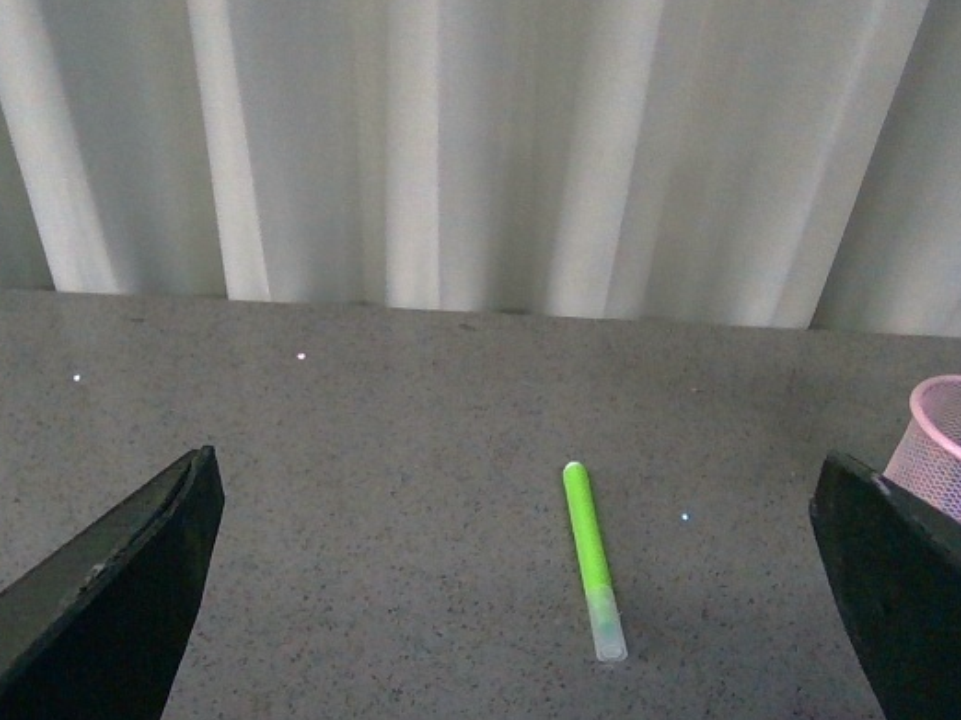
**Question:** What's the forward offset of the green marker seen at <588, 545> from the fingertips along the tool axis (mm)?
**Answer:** 221 millimetres

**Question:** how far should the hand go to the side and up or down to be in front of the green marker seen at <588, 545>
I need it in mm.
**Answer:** 74 millimetres right and 248 millimetres down

